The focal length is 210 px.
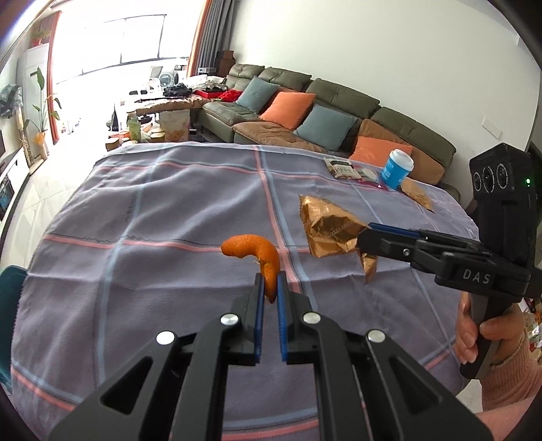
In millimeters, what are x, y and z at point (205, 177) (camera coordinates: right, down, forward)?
(-88, -63, 261)

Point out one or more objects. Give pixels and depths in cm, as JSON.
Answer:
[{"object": "tabletop", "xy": [142, 216], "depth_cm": 19.0}, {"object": "curled orange peel", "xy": [252, 250], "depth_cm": 13.3}]

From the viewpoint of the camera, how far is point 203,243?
18.9cm

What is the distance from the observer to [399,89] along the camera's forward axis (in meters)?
1.182

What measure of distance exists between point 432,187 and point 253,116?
1.640 meters

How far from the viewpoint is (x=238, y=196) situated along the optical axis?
0.250 metres

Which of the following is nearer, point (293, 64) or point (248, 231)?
point (248, 231)

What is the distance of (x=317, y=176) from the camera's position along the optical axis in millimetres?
338

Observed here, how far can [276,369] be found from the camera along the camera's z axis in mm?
124

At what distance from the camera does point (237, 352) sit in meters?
0.067

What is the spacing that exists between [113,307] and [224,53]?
3.623m

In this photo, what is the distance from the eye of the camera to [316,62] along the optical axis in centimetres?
165.0

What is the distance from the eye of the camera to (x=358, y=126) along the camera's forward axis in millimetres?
1361

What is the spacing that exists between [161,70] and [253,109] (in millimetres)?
2393

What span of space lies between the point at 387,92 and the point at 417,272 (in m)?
1.748

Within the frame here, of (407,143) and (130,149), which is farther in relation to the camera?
(407,143)

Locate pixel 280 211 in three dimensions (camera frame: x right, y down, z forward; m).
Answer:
(0.010, -0.017, 0.251)

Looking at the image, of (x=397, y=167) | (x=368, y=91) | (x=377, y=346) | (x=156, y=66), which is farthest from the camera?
(x=156, y=66)
